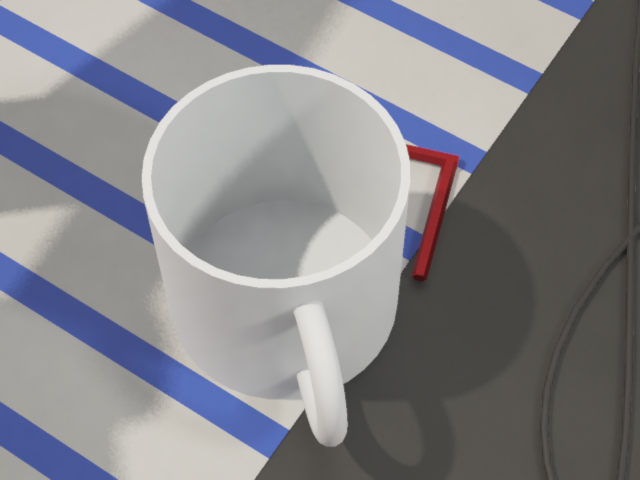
Operator: The hex key at (435, 207) closer than 33 inches to the lens? Reply YES or NO.
Robot: YES.
Operator: Is the surface at (329, 23) in front of the surface at (238, 382), as seen from the camera? Reply YES or NO.
Robot: NO.
Operator: How far is the surface at (284, 383) from me, looking through this camera? Use inches. Just the number.
Robot: 17.7
Operator: Tell me which of the surface at (498, 161) and the surface at (384, 291) sits nearer to the lens.
Robot: surface at (384, 291)
Operator: Is the surface at (213, 156) nearer to the camera than the surface at (637, 75), or the other way round?
Robot: surface at (213, 156)
Operator: How far from the camera would you say the mug at (280, 214) is? Use inches. Just the number.
Robot: 19.7
Operator: What's the length of the vector from the hex key at (435, 207) to the mug at (280, 214)? Use inches. Just the number.
Robot: 2.5
